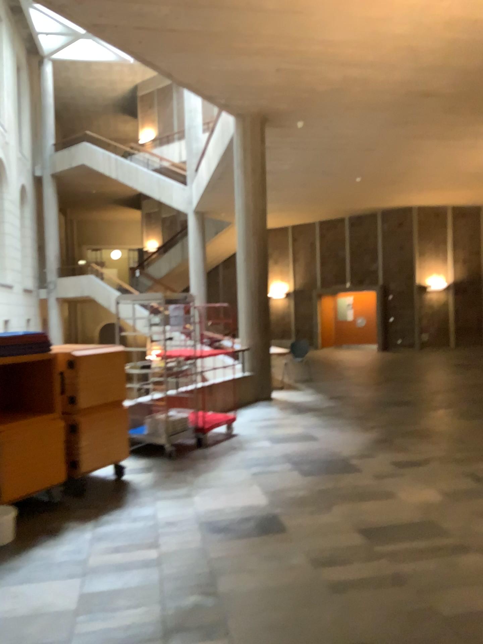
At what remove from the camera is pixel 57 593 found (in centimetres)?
298

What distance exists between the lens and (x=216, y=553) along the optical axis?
11.3ft

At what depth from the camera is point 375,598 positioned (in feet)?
9.33

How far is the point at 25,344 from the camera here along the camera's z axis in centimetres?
428

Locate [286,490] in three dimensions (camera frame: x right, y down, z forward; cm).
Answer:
(38, 146, 455)

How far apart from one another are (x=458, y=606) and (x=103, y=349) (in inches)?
131

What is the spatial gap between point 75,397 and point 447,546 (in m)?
3.09

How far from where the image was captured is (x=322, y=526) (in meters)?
3.83

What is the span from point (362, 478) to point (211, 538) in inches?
66.2

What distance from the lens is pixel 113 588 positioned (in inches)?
119

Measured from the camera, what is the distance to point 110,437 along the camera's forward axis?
489cm

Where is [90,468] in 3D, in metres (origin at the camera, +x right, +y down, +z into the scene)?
(-1.34, 1.30, 4.68)

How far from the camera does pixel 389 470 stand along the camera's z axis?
16.0 ft

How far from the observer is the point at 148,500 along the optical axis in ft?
14.5

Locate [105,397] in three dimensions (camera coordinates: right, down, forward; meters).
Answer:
(-1.25, 0.71, 4.85)
